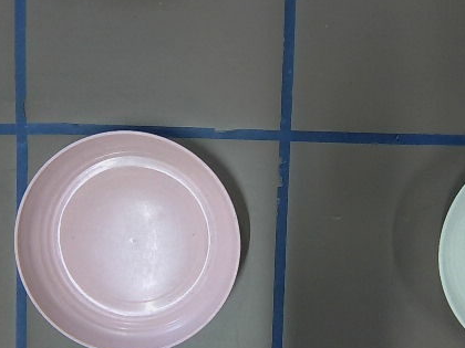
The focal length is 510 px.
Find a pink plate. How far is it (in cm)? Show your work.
Pixel: (127, 234)
Edge pixels: (14, 243), (239, 243)
Span in the image = 239 − 14 = 225 px
Real span ≈ 20.2 cm
Depth = focal length × real span / span in the image = 510 × 20.2 / 225 = 45.8 cm
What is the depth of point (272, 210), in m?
0.48
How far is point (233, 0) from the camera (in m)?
0.46
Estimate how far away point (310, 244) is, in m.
0.48
